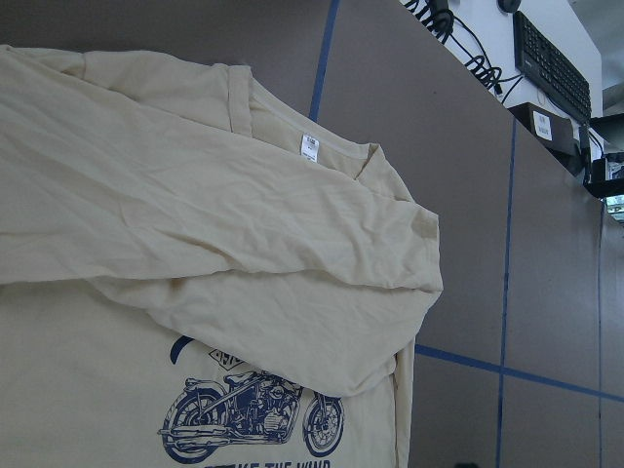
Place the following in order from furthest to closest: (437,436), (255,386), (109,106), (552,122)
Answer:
(552,122), (437,436), (255,386), (109,106)

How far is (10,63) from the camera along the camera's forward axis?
0.879 feet

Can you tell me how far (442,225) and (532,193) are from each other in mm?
289

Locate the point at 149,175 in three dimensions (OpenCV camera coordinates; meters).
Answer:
(-0.114, -0.043, 0.318)

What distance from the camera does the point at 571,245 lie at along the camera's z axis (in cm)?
85.9

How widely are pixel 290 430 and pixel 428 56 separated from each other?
0.477 m

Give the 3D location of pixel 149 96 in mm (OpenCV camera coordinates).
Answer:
(-117, -101, 325)

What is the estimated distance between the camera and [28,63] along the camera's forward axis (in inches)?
10.79

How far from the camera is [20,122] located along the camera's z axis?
269mm

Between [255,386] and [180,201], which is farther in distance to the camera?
[255,386]

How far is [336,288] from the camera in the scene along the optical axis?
0.431 m

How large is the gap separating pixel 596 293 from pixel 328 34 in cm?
79.6

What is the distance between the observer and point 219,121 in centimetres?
36.2

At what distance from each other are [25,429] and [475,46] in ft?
3.092

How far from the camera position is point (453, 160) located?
601 millimetres

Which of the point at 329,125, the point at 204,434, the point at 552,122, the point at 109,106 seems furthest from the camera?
the point at 552,122

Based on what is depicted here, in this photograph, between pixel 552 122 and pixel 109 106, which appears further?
pixel 552 122

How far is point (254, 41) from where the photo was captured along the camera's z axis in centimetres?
39.6

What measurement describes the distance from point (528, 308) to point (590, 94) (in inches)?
39.80

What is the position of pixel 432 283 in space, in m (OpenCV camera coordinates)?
(0.133, 0.052, 0.503)

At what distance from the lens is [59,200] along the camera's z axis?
279 mm

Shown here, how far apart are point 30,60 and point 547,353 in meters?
0.776

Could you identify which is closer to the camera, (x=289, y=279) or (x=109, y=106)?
(x=109, y=106)
